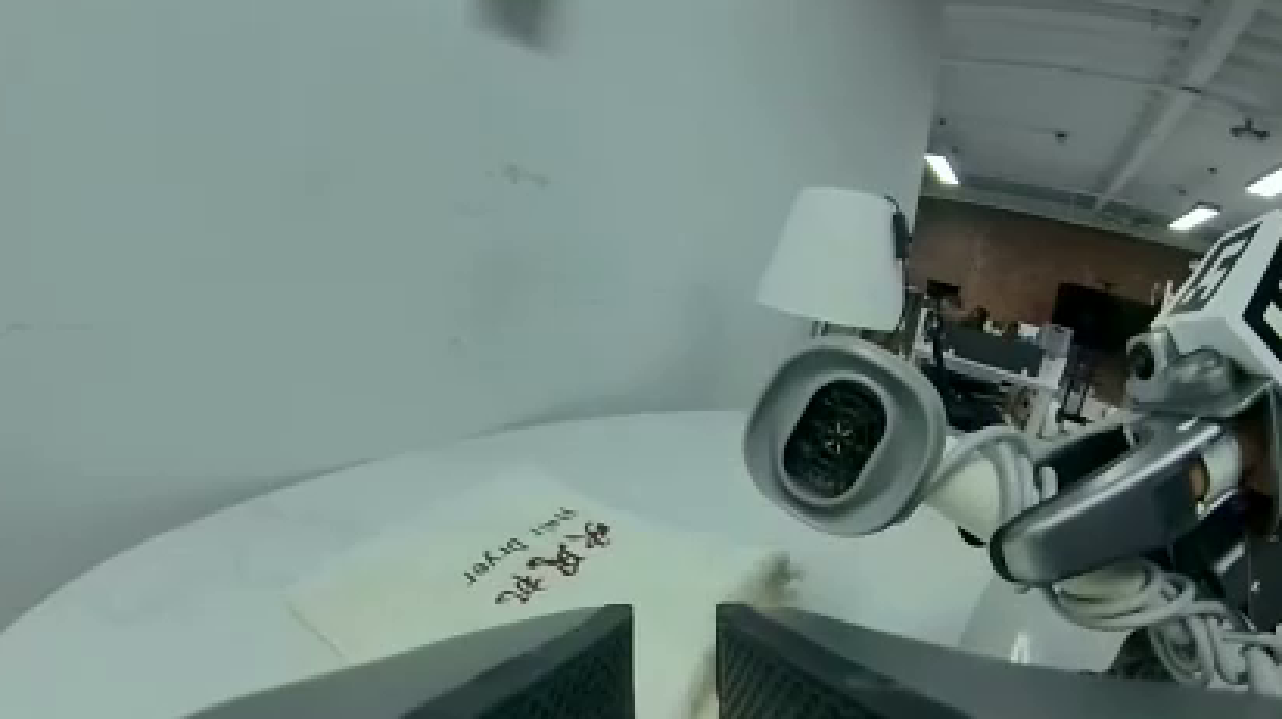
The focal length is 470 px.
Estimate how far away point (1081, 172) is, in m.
3.599
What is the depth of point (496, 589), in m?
0.266
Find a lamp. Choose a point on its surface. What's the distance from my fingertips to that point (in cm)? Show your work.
Where the fingertips would meet: at (711, 596), depth ≈ 11.0 cm
Lamp: at (835, 269), depth ≈ 55.7 cm
Ahead = object depth − fingertip depth = 55.7 − 11.0 = 44.7 cm
Right of the fingertips ≈ 18.6 cm
Down from the fingertips ≈ -19.3 cm
Straight-line distance = √(ahead² + right² + down²) = √(44.7² + 18.6² + (-19.3)²) = 52.1 cm
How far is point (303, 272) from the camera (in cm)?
34.5
